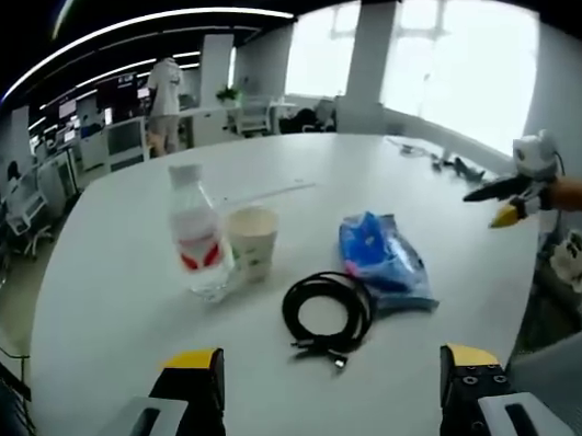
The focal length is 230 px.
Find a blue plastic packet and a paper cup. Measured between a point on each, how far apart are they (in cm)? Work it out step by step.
Blue plastic packet: pixel (379, 257), depth ≈ 31.9 cm
Paper cup: pixel (252, 227), depth ≈ 29.1 cm
Difference across the image ≈ 17.5 cm
Depth difference = 31.9 - 29.1 = 2.8 cm
Distance = √(difference across the image² + depth difference²) = √(17.5² + 2.8²) = 17.7 cm
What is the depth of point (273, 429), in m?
0.168
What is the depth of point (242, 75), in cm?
399.6
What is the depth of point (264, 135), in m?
2.995
